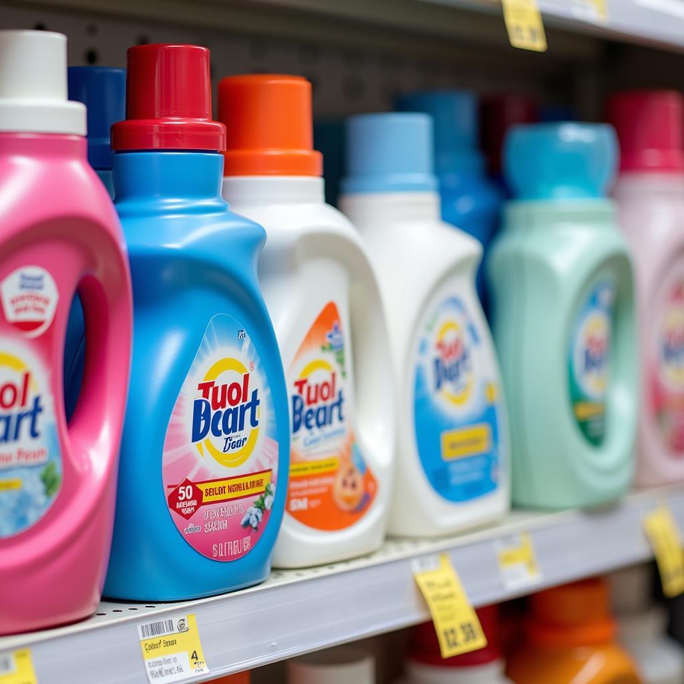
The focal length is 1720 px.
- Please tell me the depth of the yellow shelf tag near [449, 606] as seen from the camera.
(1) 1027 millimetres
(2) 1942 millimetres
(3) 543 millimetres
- 1
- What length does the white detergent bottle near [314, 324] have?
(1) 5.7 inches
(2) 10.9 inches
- 2
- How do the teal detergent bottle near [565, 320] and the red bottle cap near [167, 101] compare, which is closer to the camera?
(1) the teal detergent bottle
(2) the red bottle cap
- 2
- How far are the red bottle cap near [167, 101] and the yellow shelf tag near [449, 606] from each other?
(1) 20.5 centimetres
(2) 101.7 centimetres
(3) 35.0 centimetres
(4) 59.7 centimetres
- 3
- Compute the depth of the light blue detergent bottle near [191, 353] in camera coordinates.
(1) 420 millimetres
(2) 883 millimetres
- 2
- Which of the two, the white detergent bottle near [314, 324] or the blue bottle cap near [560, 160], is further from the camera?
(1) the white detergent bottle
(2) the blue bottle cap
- 2
